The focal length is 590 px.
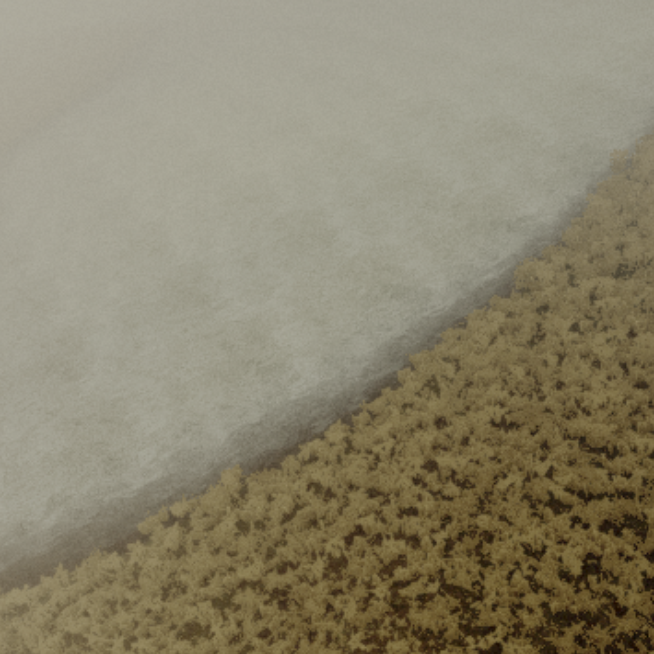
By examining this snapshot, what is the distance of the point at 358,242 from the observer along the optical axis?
22723 millimetres

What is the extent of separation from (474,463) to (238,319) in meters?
10.4

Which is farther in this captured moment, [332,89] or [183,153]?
[332,89]

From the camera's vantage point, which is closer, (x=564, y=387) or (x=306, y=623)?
(x=306, y=623)

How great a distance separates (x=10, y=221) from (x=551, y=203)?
84.0 ft

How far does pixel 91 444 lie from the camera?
17.0m

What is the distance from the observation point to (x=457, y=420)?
46.1ft

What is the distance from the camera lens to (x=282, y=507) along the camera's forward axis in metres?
13.0

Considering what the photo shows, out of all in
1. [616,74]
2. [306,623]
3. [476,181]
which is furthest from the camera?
[616,74]

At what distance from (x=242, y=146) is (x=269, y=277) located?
43.9 feet

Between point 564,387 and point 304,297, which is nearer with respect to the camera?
point 564,387

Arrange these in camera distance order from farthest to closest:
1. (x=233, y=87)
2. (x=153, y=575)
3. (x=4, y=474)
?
(x=233, y=87), (x=4, y=474), (x=153, y=575)

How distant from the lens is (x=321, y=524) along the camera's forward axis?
12560mm

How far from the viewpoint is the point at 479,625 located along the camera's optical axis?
10249 millimetres

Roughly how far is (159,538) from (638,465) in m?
10.9

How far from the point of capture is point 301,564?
1203cm

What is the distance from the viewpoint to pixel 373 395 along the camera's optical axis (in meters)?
15.9

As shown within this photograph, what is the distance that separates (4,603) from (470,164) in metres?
22.5
